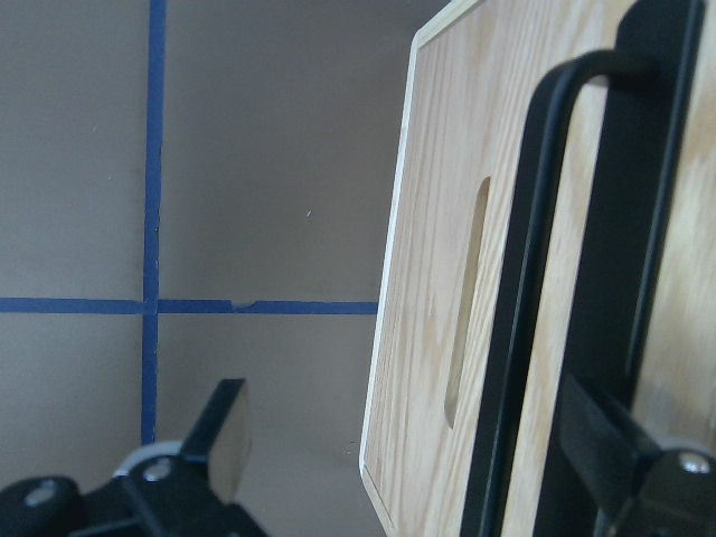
Determine whether the handle at (525, 324) or point (471, 425) is closer to the camera.
1) the handle at (525, 324)
2) point (471, 425)
1
How far does the notch at (469, 303) sit from the handle at (525, 324)?
1) 2.8 inches
2) 6.6 inches
3) 10.1 inches
4) 4.3 inches
4
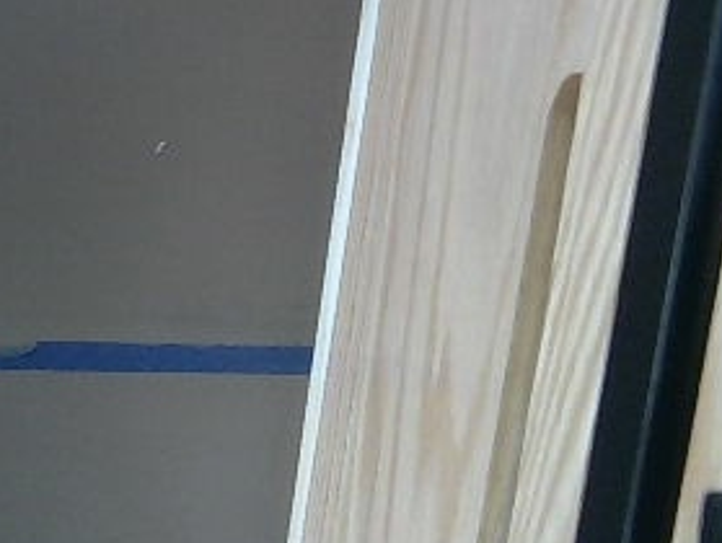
Determine whether the oblong notch at (529, 347) or point (53, 394) is closer to the camera.
1) point (53, 394)
2) the oblong notch at (529, 347)
2
How far does point (53, 394) sit from point (293, 50)?
1) 5.4 inches
2) 2.8 inches
1
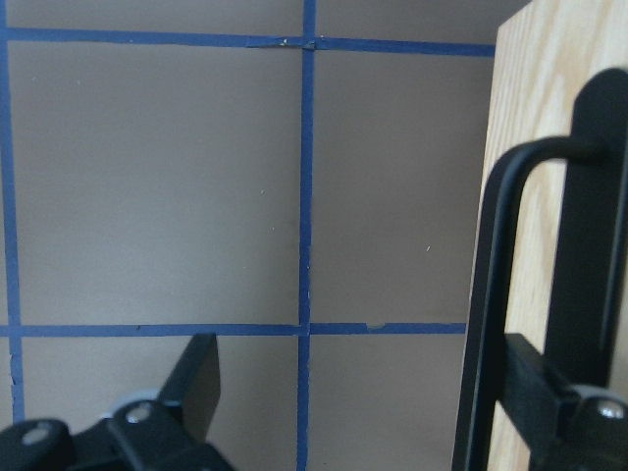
Determine whether the handle at (486, 295) or point (113, 456) is closer to the camera.
1) point (113, 456)
2) the handle at (486, 295)
1
How far does the handle at (486, 295) sit from point (312, 158)?
1) 10.5 inches
2) 36.4 inches
3) 5.6 inches
4) 19.5 inches
1
